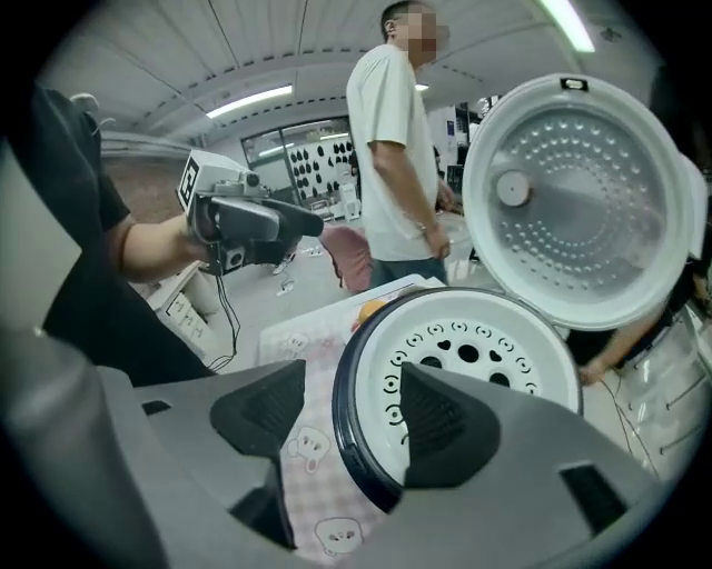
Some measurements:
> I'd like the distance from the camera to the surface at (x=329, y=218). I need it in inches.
144.7
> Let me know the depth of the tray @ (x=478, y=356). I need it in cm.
17.0
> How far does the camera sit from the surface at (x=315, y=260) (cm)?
261.6
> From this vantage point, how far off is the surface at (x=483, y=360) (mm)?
164
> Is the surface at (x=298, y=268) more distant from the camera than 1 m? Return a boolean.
true
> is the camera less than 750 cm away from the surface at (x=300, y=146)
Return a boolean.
true
